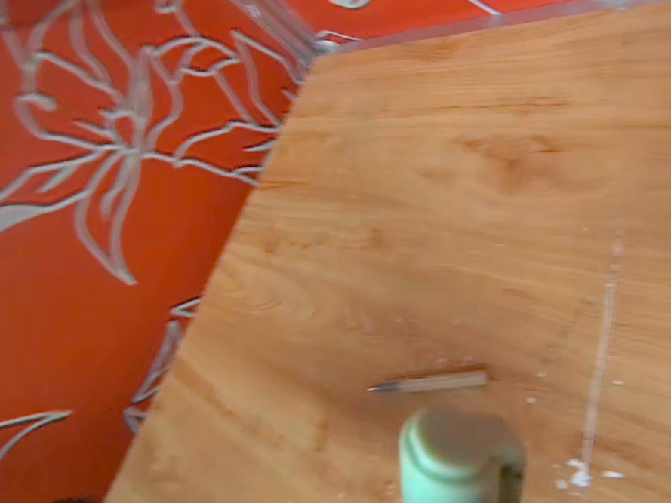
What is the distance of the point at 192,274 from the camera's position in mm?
787

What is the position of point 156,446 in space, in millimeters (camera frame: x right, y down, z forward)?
(-202, 219, 678)

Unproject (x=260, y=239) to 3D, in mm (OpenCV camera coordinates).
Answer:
(-87, -14, 698)

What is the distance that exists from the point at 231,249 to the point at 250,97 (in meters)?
0.220

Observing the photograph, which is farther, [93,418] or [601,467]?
[93,418]

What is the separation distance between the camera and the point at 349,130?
0.648m

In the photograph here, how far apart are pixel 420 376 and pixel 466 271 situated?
0.303 ft

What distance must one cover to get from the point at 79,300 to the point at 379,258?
402mm

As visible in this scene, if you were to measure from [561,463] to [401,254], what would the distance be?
24.1 cm

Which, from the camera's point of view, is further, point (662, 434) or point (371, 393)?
point (371, 393)

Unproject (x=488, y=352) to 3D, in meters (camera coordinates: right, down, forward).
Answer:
(0.119, 0.074, 0.378)

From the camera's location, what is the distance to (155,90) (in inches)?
28.88

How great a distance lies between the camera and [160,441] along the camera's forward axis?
67.8cm

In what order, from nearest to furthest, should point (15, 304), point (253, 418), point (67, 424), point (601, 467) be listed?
point (601, 467) → point (253, 418) → point (15, 304) → point (67, 424)

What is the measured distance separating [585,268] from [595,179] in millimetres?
71

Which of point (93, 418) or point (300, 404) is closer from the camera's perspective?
point (300, 404)

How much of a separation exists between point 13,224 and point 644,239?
0.663m

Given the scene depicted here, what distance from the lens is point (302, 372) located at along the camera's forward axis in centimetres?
53.4

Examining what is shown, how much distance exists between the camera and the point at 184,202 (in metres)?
0.771

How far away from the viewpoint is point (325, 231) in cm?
60.0

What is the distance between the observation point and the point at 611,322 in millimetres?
312

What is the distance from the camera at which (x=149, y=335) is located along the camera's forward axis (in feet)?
2.512

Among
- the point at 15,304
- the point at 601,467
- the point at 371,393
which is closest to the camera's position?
the point at 601,467
